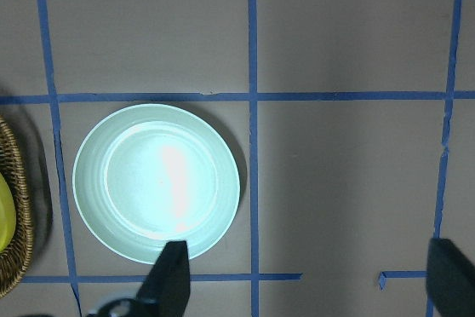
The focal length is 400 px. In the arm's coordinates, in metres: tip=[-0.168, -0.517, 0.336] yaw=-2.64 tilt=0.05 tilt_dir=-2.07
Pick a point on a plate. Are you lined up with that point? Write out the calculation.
Plate: pixel (157, 176)
Where the gripper would land: (281, 137)
Error right in the picture ≈ -0.155 m
Error up in the picture ≈ -0.046 m
Picture right, in the arm's axes = (cos(yaw), sin(yaw)) = (cos(-2.64), sin(-2.64)) = (-0.877, -0.481)
Picture up, in the arm's axes = (-sin(yaw), cos(yaw)) = (0.481, -0.877)
Move = error right * picture right + error up * picture up = -0.155 * (-0.877, -0.481) + (-0.046) * (0.481, -0.877) = (0.114, 0.115) m
New position = tip + move = (-0.168, -0.517) + (0.114, 0.115) = (-0.054, -0.402) m
Length of the move = sqrt(0.114^2 + 0.115^2) = 0.162 m
Lined up (within 0.02 m)? 0.162 >= 0.02, so no
